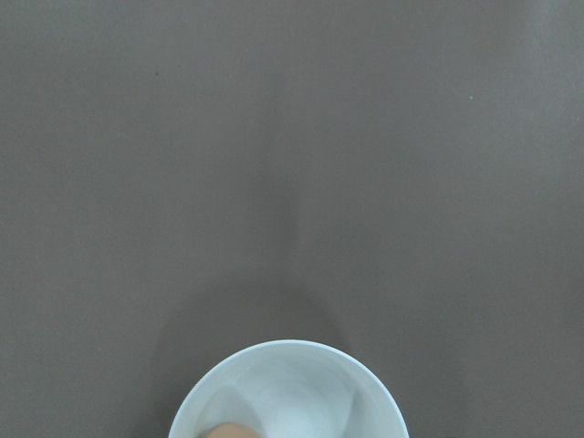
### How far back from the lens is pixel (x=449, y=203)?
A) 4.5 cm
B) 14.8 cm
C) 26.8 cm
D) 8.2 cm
C) 26.8 cm

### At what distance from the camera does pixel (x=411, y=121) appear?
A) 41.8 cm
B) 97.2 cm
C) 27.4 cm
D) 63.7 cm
C) 27.4 cm

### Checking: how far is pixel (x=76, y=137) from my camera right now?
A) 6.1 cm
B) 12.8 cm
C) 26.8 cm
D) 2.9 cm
C) 26.8 cm

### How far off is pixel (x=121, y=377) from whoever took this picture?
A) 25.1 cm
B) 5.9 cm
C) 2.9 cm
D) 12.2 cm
A) 25.1 cm

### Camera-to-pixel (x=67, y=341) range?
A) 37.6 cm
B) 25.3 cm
B) 25.3 cm

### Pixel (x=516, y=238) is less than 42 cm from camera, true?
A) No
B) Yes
B) Yes

